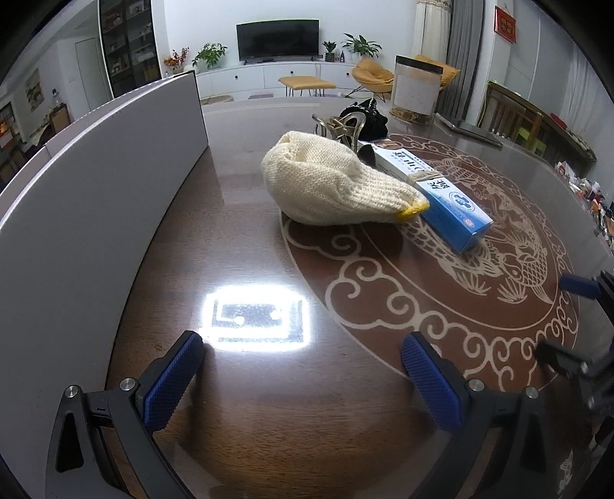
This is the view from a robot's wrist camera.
the spot at pixel [414, 321]/the spot at pixel [189, 154] farther from lens - The spot at pixel [189, 154].
the spot at pixel [189, 154] to the spot at pixel [414, 321] straight line - 25 centimeters.
farther target (the spot at pixel [291, 413], the spot at pixel [219, 178]) - The spot at pixel [219, 178].
the spot at pixel [197, 174] distance to camera - 21 centimeters.
